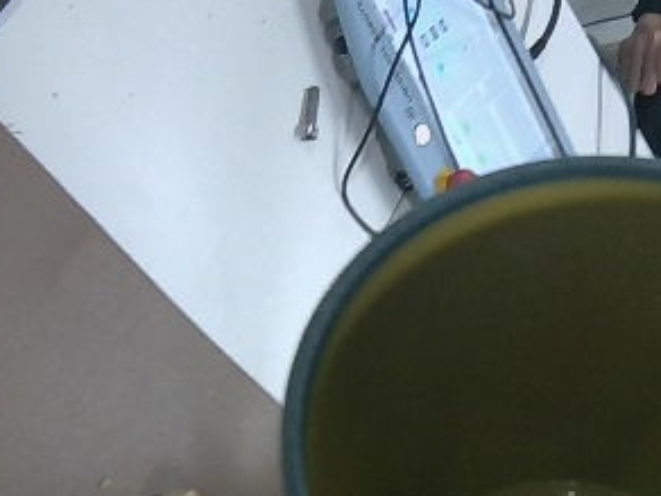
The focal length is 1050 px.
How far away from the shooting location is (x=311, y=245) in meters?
0.727

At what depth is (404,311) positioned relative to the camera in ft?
0.458

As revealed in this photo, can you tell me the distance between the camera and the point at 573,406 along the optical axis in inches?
6.59

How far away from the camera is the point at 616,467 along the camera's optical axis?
7.00 inches

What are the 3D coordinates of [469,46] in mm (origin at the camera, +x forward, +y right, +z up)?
(873, 115, 165)

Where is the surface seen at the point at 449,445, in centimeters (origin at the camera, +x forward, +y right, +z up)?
(17.0, 1.9, -3.2)

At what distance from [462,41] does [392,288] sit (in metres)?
0.759

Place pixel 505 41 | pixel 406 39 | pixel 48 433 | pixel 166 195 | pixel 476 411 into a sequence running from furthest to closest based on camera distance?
pixel 505 41 > pixel 406 39 > pixel 166 195 > pixel 48 433 > pixel 476 411

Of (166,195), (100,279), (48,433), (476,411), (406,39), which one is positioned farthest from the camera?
(406,39)

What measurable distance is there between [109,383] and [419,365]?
0.326 metres

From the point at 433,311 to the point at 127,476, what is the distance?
0.336m

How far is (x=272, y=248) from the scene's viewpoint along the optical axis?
699 millimetres

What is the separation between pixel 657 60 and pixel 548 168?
53.28 inches

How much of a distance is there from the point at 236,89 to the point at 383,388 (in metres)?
0.579

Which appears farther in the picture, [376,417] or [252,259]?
[252,259]

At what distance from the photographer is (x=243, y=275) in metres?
0.675

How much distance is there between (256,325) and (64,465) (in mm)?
249

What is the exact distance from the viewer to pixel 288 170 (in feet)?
2.385

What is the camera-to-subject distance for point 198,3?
2.303 ft

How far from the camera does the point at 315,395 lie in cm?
12.2

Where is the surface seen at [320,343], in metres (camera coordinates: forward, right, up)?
(0.118, -0.001, -0.011)

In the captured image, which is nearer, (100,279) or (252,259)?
(100,279)

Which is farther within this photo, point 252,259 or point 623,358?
point 252,259
